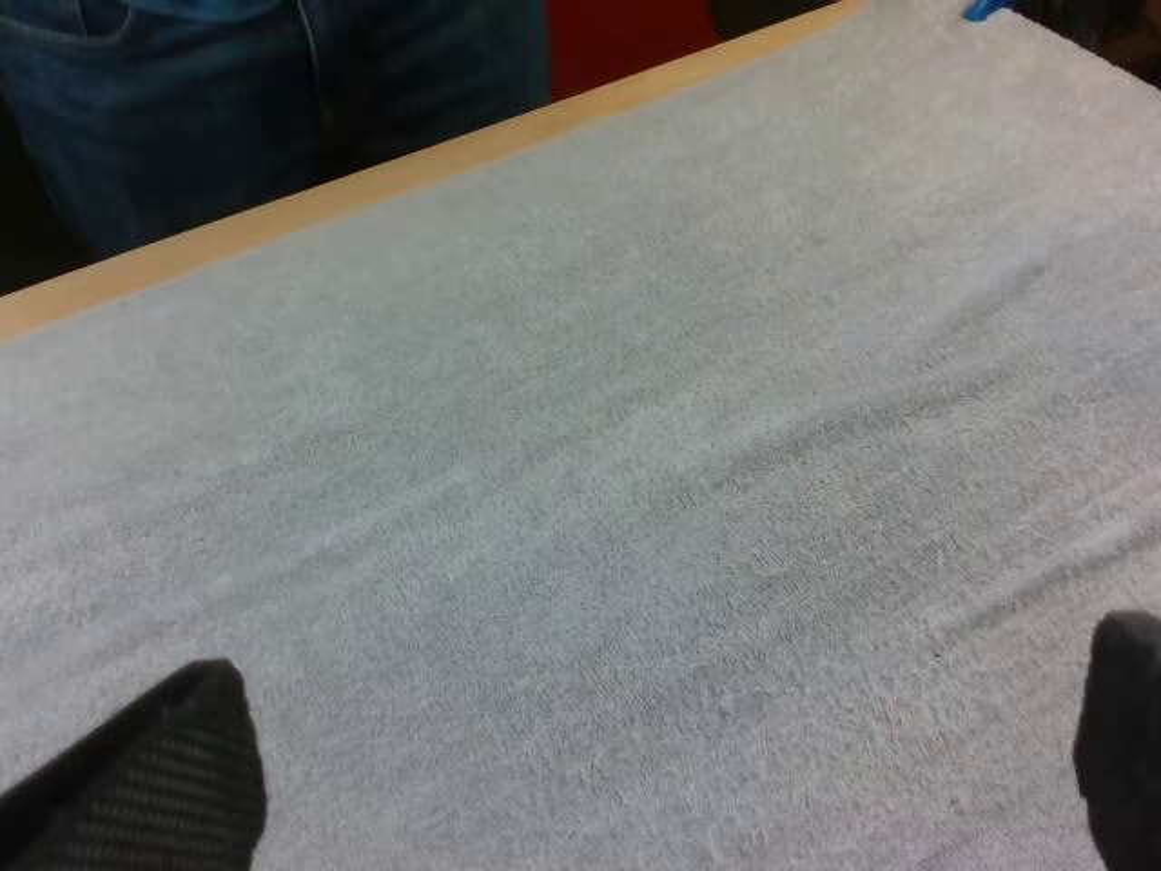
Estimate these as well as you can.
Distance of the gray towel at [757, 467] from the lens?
555 mm

